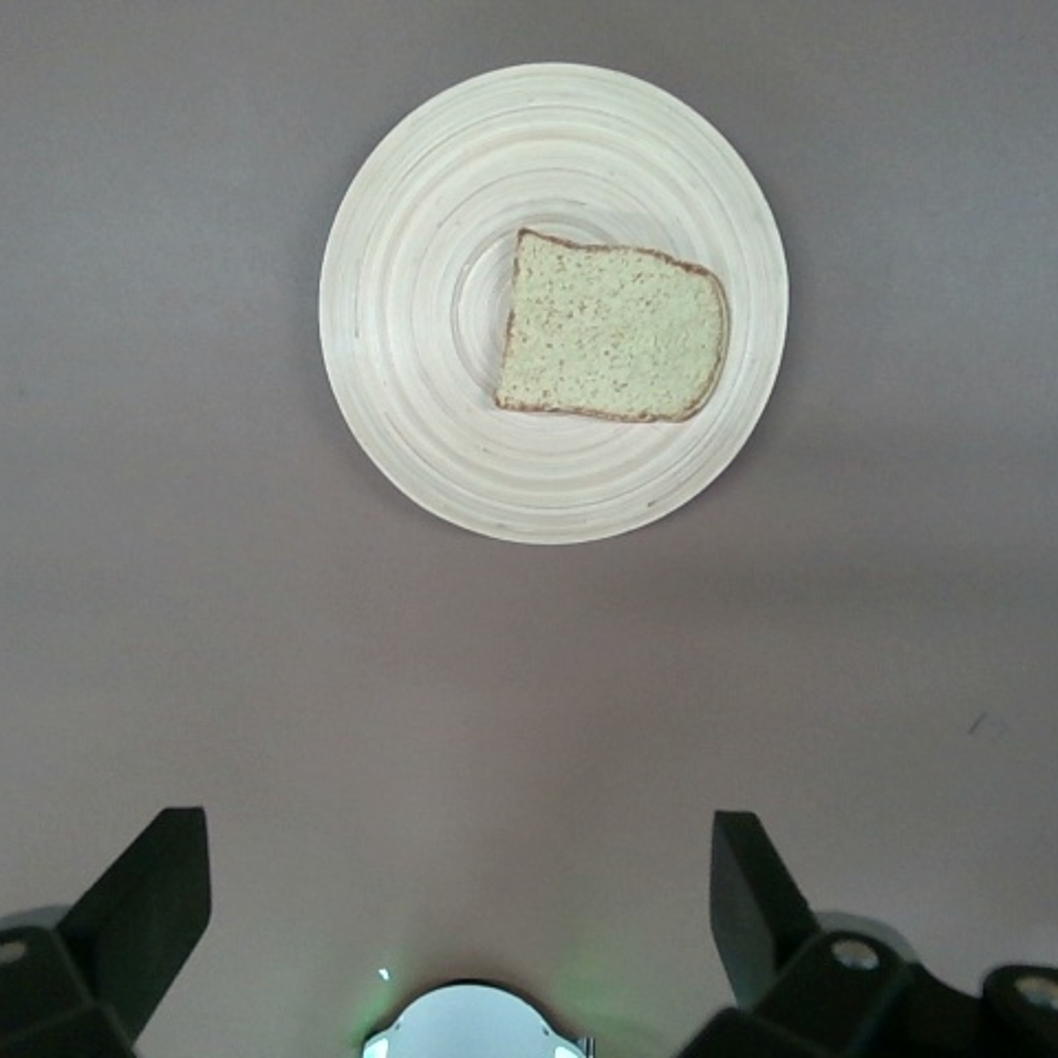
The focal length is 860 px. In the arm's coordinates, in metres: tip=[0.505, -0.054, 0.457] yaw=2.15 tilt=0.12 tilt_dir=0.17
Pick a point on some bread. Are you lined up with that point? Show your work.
Bread: pixel (618, 329)
Where the gripper would land: (529, 501)
Offset right in the image ≈ 0.061 m
Offset up in the image ≈ 0.115 m
Image right, in the arm's axes = (cos(yaw), sin(yaw)) = (cos(2.15), sin(2.15)) = (-0.547, 0.837)
Image up, in the arm's axes = (-sin(yaw), cos(yaw)) = (-0.837, -0.547)
Move = offset right × image right + offset up × image up = 0.061 × (-0.547, 0.837) + 0.115 × (-0.837, -0.547) = (-0.130, -0.012) m
New position = tip + move = (0.505, -0.054) + (-0.130, -0.012) = (0.375, -0.066) m
Length of the move = √((-0.130)² + (-0.012)²) = 0.131 m
Lined up (within 0.02 m)? 0.131 ≥ 0.02, so no
